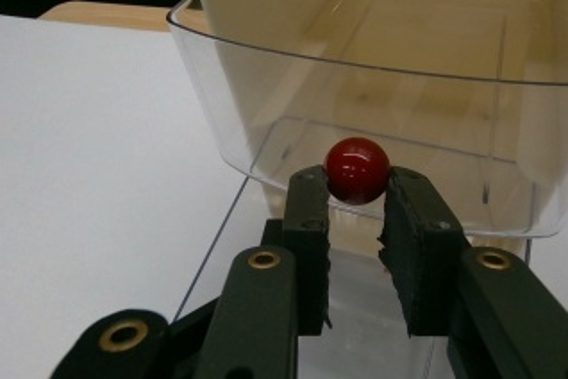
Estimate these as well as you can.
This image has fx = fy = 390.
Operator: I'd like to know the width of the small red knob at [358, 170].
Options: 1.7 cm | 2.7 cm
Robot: 1.7 cm
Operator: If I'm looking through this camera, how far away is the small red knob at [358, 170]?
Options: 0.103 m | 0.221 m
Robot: 0.103 m
